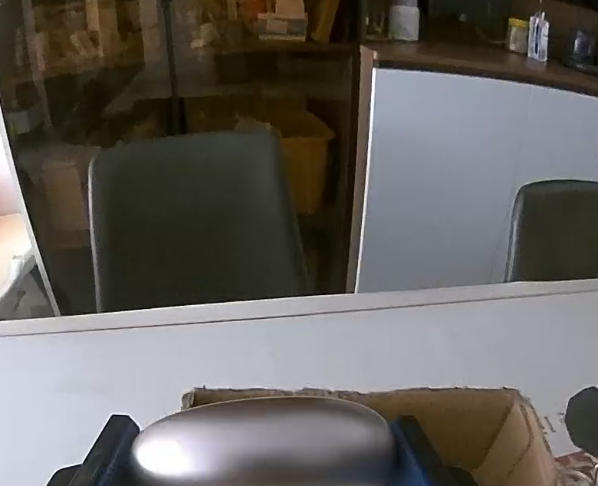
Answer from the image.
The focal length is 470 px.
**Distance of the open cardboard box seen at (x=505, y=435) from the lens in cm? A rough figure will do.**
30 centimeters

**How far from the smooth silver oval case seen at (x=267, y=465) is the spot at (x=500, y=293) in cm? A rough figure will do.**
64 centimeters

**Estimate the distance between the camera and the smooth silver oval case seen at (x=267, y=465). I need it in cm. A rough figure will do.**
9 centimeters

**Find the depth of the spot at (x=340, y=241). I need it in cm. A rough figure will do.**
130 centimeters

